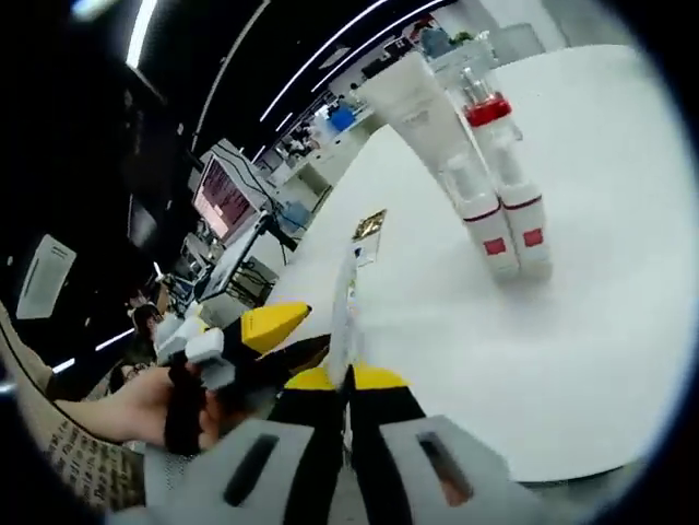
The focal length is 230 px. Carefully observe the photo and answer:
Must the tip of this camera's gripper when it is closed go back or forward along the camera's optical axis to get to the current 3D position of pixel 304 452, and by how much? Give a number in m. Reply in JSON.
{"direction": "back", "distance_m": 0.080}

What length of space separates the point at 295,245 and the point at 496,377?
2.550ft

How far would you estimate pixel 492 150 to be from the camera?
98 millimetres

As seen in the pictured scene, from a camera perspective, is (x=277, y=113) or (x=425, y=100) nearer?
(x=425, y=100)

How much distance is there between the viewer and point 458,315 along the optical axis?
0.598 ft

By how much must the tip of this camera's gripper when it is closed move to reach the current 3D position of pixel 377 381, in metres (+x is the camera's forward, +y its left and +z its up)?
(-0.040, -0.002, 0.005)

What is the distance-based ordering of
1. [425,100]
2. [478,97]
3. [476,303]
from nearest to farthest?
[478,97], [425,100], [476,303]

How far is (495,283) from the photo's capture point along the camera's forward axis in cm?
17.1

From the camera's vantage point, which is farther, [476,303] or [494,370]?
[476,303]

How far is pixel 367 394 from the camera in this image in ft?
0.259

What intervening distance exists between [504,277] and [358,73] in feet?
18.266

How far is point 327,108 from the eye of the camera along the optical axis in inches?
171.72

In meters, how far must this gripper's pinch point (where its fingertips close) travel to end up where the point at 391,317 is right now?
0.117

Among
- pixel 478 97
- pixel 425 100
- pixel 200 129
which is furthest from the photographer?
pixel 200 129

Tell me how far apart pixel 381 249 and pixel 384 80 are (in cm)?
23.7

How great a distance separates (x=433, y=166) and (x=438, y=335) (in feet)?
0.472

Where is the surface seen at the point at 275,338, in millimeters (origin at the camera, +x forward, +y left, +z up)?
(140, 47, -50)

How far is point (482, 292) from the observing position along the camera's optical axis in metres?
0.177

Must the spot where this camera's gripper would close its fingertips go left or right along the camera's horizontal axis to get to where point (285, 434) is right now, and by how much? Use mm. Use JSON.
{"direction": "left", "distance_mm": 30}

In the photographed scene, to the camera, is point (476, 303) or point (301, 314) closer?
point (301, 314)

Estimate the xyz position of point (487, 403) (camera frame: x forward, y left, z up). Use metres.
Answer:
(0.115, -0.098, -0.098)

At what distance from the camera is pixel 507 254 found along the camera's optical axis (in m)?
0.137

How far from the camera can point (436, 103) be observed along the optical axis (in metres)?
0.128

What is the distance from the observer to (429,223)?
0.950ft

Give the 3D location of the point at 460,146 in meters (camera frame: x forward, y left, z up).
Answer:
(0.144, -0.087, 0.089)

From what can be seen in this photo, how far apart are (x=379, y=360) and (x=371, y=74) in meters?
4.985

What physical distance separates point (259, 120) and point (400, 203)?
17.258 ft
